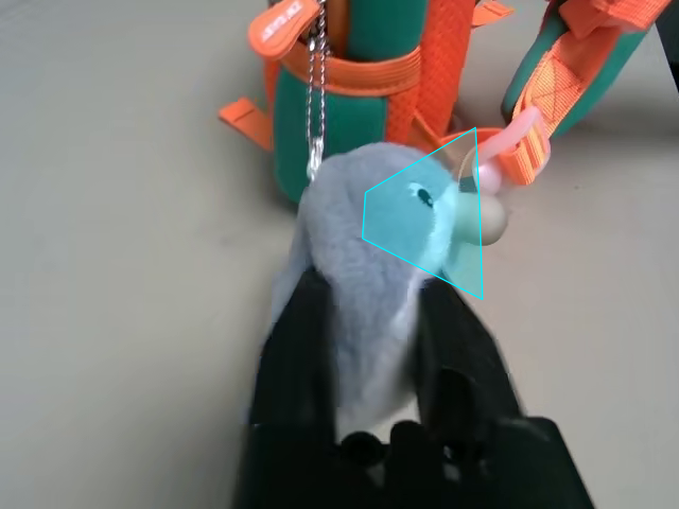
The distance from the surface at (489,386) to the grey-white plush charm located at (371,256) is 4.1 centimetres.
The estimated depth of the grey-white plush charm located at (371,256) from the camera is 10.2 centimetres.
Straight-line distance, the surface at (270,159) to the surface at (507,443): 24.0 centimetres.
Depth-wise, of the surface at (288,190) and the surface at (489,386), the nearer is the surface at (489,386).
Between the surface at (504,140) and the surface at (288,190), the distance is 11.3 centimetres.
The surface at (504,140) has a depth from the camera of 18.1 centimetres.
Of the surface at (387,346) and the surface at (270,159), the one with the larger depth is the surface at (270,159).
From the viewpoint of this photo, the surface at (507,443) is 6.3 centimetres away.
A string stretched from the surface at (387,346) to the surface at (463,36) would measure 16.1 centimetres.
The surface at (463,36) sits 19.2 centimetres from the camera.
